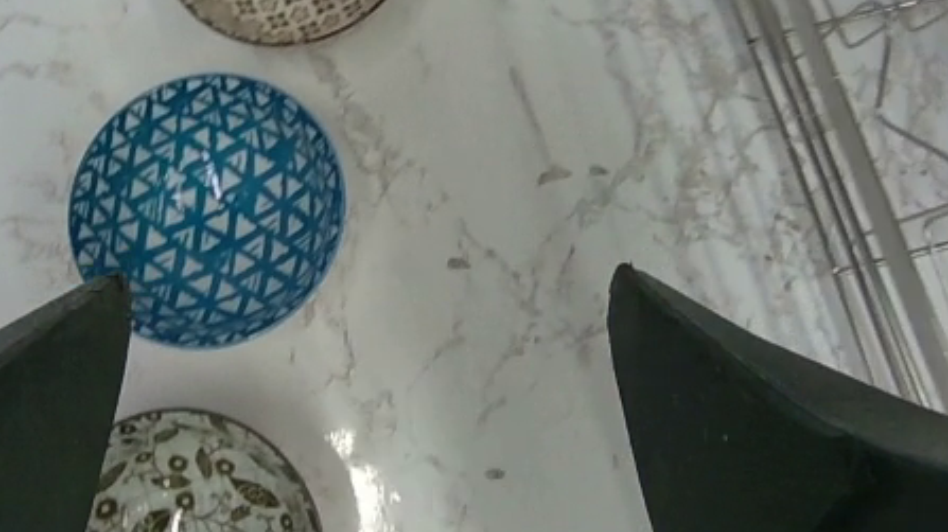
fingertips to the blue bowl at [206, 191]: 0.259 metres
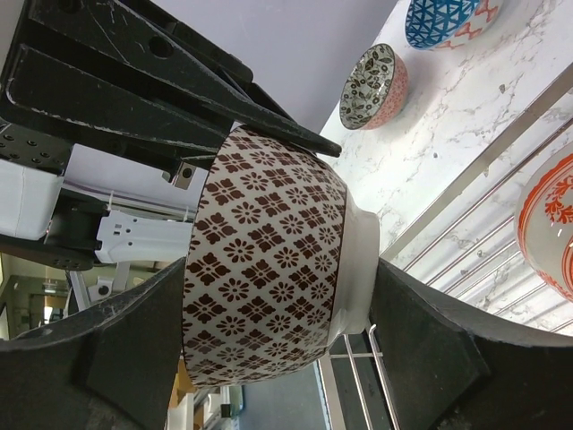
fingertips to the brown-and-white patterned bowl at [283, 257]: 0.038 metres
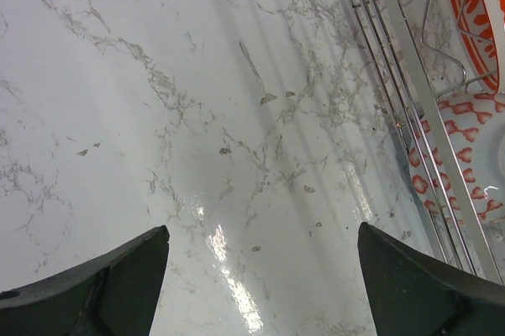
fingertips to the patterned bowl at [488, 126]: 0.198 metres
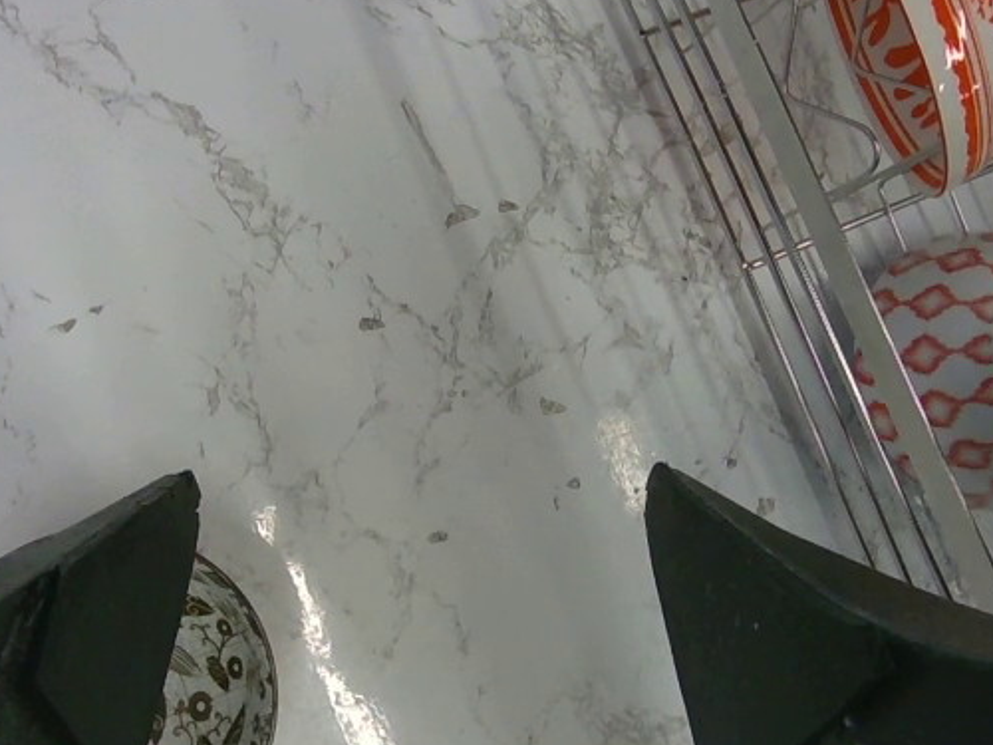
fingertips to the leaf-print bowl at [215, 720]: 0.199 metres
